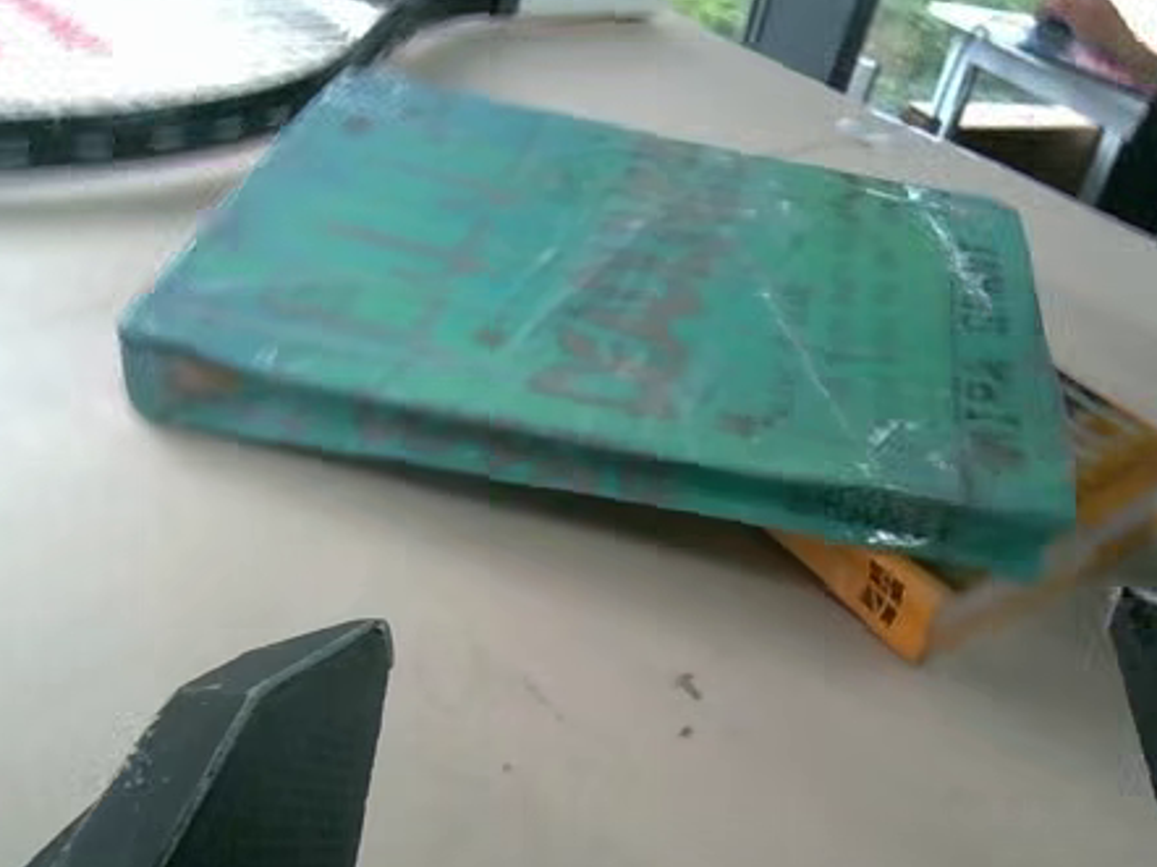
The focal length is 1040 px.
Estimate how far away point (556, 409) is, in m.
0.247
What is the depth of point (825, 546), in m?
0.263
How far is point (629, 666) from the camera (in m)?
0.228
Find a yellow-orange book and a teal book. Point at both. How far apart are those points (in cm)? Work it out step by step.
Yellow-orange book: pixel (922, 606), depth ~ 24.8 cm
Teal book: pixel (456, 284), depth ~ 28.0 cm
Difference across the image ~ 14.6 cm
Depth difference = 28.0 - 24.8 = 3.2 cm
Total distance = sqrt(difference across the image**2 + depth difference**2) = sqrt(14.6**2 + 3.2**2) = 14.9 cm
